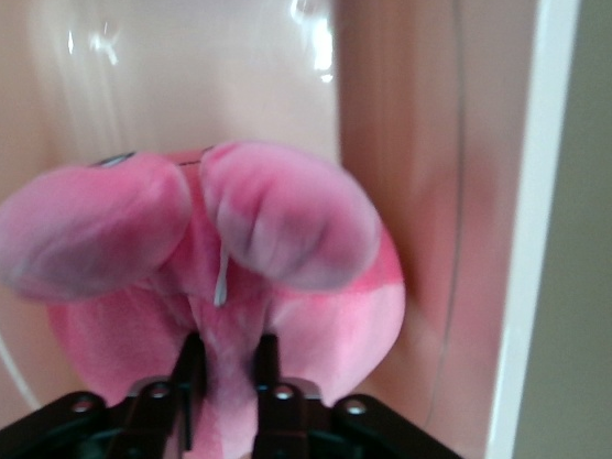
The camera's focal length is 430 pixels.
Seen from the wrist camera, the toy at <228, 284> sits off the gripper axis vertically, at 3.2cm up.
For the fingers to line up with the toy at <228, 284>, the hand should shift 0.2cm to the left.
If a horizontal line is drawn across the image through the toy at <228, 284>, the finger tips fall below it.
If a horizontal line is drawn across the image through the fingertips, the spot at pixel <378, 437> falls below it.
